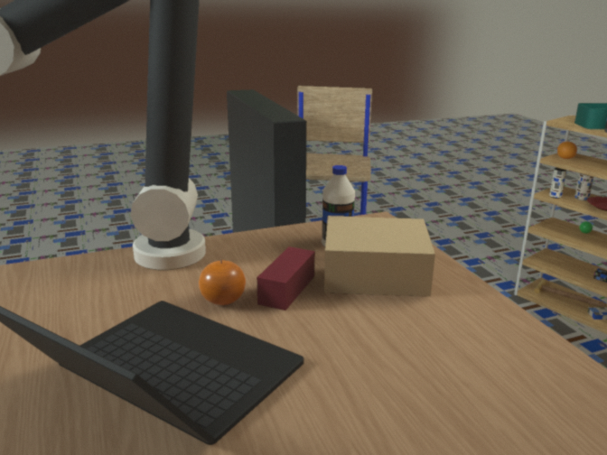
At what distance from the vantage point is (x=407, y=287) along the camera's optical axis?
3.441ft

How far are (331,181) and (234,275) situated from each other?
33.1 cm

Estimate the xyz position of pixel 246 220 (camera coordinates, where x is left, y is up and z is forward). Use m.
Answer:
(0.276, 0.032, 2.802)

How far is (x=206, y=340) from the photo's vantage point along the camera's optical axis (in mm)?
903

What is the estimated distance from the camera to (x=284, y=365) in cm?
84.5

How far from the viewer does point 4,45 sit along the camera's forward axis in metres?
0.997

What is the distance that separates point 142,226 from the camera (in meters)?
1.119

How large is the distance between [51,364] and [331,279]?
0.472 metres

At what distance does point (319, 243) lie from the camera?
1.270 metres

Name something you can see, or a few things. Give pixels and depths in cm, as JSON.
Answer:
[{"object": "laptop", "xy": [171, 361], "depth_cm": 85.4}, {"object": "block", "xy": [285, 278], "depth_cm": 100.2}, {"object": "box", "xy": [378, 256], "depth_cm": 102.9}]

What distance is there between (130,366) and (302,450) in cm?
29.2

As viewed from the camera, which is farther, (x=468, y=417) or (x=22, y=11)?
(x=22, y=11)

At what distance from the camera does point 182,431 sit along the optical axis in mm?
736

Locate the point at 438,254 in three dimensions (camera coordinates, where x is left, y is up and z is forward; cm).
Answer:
(-28.9, -5.7, 122.2)

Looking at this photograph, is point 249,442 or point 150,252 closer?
point 249,442

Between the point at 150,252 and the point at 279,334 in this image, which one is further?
the point at 150,252

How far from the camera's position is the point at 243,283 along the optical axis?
1011 millimetres

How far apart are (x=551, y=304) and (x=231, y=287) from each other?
7.012ft
